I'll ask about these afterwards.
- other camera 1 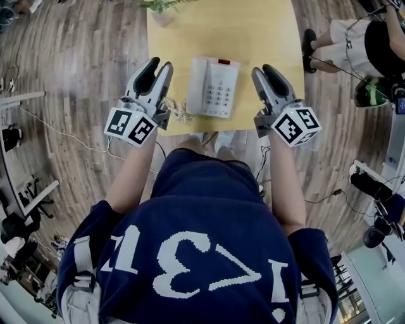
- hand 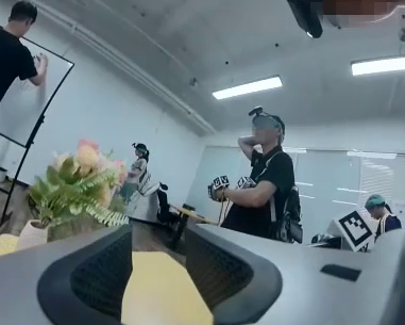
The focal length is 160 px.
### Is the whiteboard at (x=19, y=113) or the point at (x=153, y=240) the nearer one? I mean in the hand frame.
Closer: the whiteboard at (x=19, y=113)

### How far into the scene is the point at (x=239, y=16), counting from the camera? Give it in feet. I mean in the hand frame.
About 7 ft.

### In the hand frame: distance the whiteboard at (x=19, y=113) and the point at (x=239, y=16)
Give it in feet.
Best guess: 11 ft.

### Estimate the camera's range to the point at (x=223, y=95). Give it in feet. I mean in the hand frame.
About 10 ft from the camera.

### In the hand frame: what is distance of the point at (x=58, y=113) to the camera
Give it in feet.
It's 7 ft away.

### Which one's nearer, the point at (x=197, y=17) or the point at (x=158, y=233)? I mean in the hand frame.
The point at (x=197, y=17) is closer to the camera.

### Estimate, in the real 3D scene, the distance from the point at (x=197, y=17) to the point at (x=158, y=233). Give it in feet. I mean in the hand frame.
approx 14 ft

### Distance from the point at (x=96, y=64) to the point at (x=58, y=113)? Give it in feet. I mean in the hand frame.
I'd say 4 ft.

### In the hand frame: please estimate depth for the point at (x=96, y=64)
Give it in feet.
Depth: 8 ft.

